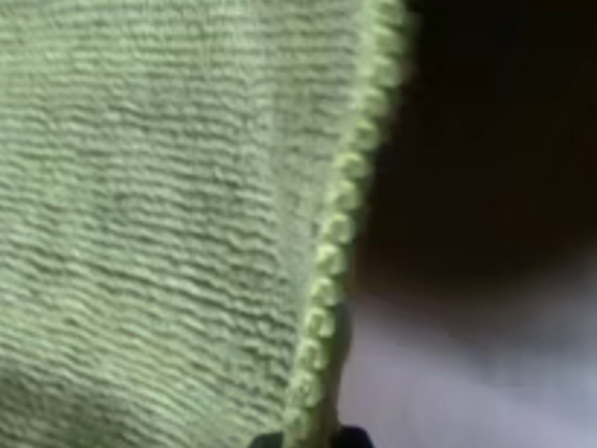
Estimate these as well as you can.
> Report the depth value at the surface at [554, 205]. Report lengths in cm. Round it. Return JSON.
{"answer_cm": 12}
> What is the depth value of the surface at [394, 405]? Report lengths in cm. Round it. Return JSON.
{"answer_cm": 15}
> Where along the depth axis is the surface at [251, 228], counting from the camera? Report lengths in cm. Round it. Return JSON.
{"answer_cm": 13}
